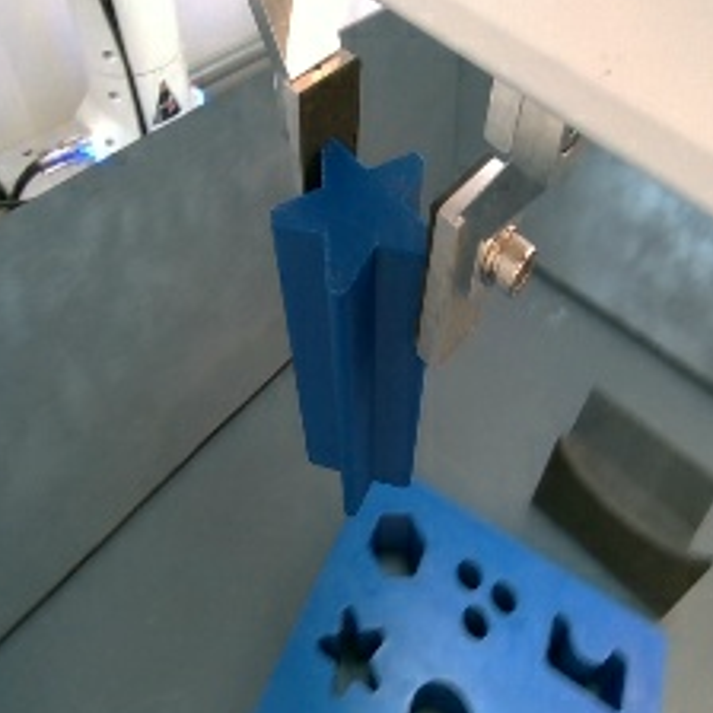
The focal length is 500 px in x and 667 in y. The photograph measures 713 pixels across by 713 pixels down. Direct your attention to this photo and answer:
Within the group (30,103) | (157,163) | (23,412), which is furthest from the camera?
(30,103)

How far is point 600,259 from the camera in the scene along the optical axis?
0.584 meters

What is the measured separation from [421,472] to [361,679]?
0.502 feet

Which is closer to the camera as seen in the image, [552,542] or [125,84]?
[552,542]

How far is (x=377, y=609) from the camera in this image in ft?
1.136

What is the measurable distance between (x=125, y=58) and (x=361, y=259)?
51.9cm

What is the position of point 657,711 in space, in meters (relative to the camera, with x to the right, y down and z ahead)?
(0.195, 0.173, 0.319)

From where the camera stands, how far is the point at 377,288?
0.129 m

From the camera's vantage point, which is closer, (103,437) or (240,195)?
(103,437)

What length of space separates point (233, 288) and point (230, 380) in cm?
6.8

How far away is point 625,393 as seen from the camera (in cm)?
52.6

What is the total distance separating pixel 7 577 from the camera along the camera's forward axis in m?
0.368

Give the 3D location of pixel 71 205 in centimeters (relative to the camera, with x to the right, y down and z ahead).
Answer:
(-23.5, -9.4, 40.6)

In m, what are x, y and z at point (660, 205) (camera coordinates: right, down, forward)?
(0.339, -0.127, 0.561)

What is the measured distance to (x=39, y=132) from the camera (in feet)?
2.721

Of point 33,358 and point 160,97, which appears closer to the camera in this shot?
point 33,358

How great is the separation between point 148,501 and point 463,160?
49.9cm

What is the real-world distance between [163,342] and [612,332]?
485 millimetres

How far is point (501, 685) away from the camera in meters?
0.323

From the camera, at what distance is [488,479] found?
1.523 feet

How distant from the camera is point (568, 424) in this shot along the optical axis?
50.1 centimetres

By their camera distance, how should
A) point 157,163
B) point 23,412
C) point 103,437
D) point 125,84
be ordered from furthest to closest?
point 125,84 > point 157,163 > point 103,437 > point 23,412

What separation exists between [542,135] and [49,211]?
0.417 meters
